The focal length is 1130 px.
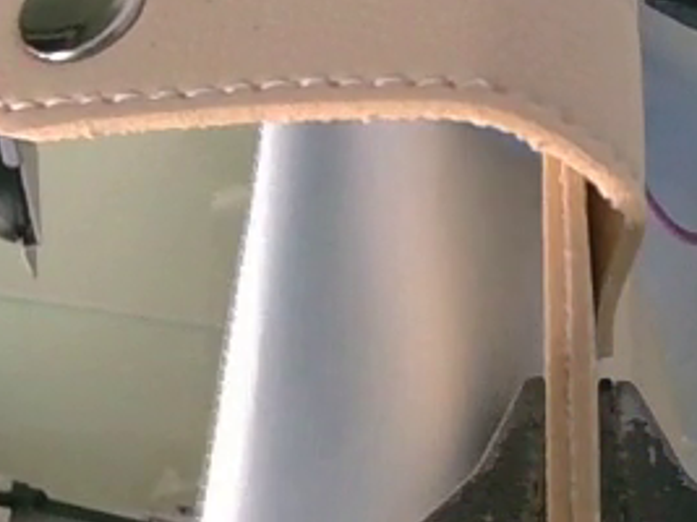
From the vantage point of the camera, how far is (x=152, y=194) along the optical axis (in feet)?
5.404

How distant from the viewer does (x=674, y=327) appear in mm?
646

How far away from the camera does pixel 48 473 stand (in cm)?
215.0

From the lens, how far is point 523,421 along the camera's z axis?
120mm

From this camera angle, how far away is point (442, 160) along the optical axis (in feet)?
0.505

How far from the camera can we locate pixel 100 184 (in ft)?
5.340

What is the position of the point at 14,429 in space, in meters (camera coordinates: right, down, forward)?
(-0.544, 0.283, 2.044)

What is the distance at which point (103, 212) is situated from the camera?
1.674 m

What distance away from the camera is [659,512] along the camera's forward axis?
92mm

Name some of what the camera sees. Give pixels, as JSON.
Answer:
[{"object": "snap strap", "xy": [311, 22]}]

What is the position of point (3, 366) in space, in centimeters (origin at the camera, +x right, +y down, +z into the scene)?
(-52.5, 16.6, 191.6)
